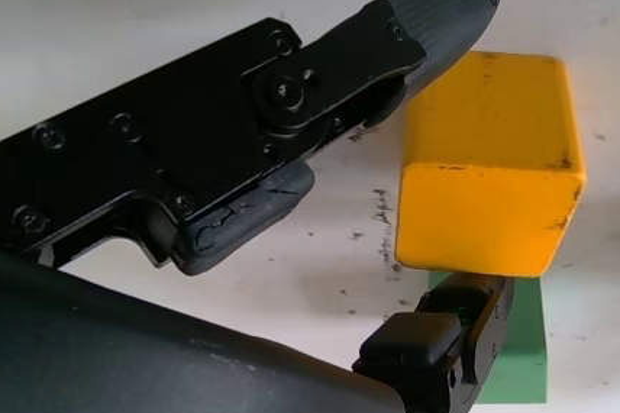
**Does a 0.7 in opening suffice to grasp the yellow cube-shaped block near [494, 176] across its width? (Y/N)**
N

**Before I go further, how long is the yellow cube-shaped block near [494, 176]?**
Estimated 6.4 cm.

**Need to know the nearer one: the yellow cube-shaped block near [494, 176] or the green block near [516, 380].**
The yellow cube-shaped block is closer to the camera.

